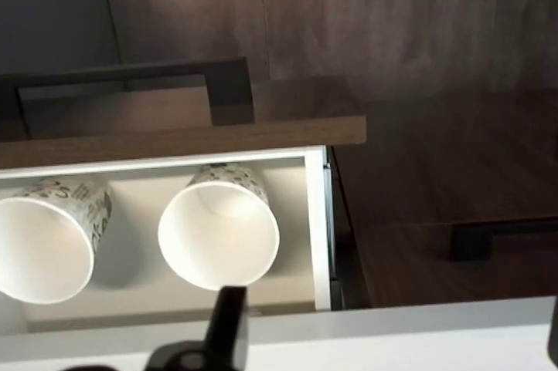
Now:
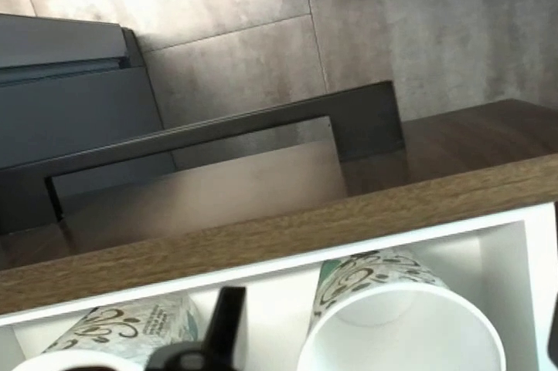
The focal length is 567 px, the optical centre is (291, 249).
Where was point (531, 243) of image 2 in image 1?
[308, 170]
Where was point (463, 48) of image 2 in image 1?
[388, 12]
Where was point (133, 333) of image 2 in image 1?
[64, 195]
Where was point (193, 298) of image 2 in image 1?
[110, 183]
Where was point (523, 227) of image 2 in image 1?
[304, 159]
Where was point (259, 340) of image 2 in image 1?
[155, 218]
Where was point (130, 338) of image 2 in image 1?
[62, 197]
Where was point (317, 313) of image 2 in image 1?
[174, 196]
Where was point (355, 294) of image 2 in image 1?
[196, 185]
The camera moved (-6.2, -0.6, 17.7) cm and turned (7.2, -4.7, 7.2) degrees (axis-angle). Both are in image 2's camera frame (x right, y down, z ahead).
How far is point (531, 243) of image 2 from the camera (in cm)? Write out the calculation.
Match in image 1: (308, 170)
Lens distortion: small
With the camera's turn undone = (308, 170) rotated by (-7.2, 4.7, -7.2) degrees = (349, 237)
Disparity in x = 349 − 531 = -182 px
Pixels from centre = 349 − 291 = 58 px
Depth = (focal length × move right − pixels from centre × move ahead) / disparity = (567 × (-6.2) − 58 × 17.7) / (-182) = (-3515.4 − 1026.6) / (-182) = -4542 / (-182) = 25.0 cm
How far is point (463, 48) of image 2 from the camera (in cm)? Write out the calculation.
Match in image 1: (388, 12)
Lens distortion: small
With the camera's turn undone = (388, 12) rotated by (-7.2, 4.7, -7.2) degrees = (406, 76)
Disparity in x = 406 − 463 = -57 px
Pixels from centre = 406 − 291 = 115 px
Depth = (focal length × move right − pixels from centre × move ahead) / disparity = (567 × (-6.2) − 115 × 17.7) / (-57) = (-3515.4 − 2035.5) / (-57) = -5550.9 / (-57) = 97.4 cm
